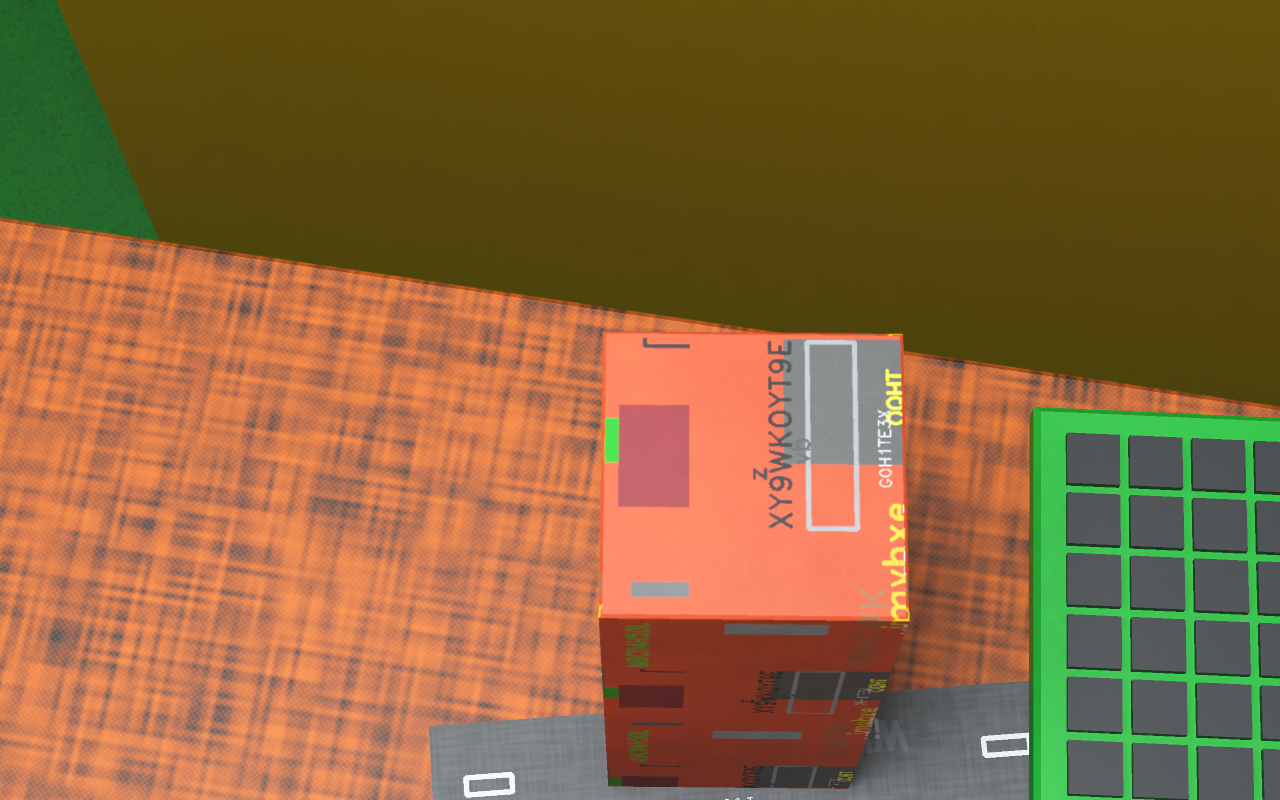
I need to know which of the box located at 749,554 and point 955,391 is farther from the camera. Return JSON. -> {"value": "point 955,391"}
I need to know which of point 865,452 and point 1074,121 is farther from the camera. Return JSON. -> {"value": "point 1074,121"}
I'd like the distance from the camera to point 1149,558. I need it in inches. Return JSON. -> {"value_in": 32.8}
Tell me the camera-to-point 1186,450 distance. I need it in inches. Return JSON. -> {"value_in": 33.4}
